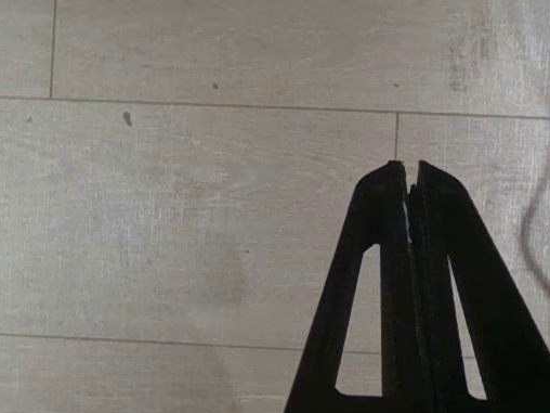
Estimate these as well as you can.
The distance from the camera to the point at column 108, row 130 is 0.60 metres.
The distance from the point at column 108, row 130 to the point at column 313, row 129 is 0.17 metres.
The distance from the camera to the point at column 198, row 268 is 0.59 metres.
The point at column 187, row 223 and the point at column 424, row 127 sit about 0.21 metres from each other.
